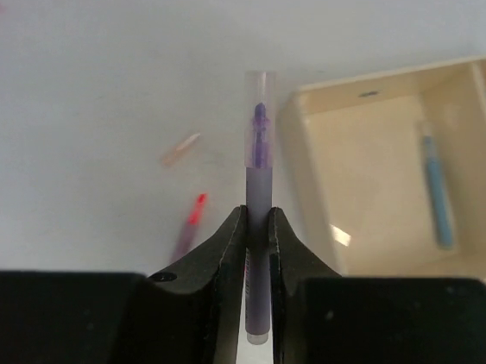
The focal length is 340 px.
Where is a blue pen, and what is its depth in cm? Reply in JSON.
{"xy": [434, 173], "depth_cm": 31.3}
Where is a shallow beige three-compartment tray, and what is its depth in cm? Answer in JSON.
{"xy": [350, 132], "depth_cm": 30.9}
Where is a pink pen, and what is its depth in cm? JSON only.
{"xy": [189, 229], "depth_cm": 27.4}
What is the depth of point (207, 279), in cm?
7.2
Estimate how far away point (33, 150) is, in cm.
25.8
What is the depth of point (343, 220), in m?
0.300
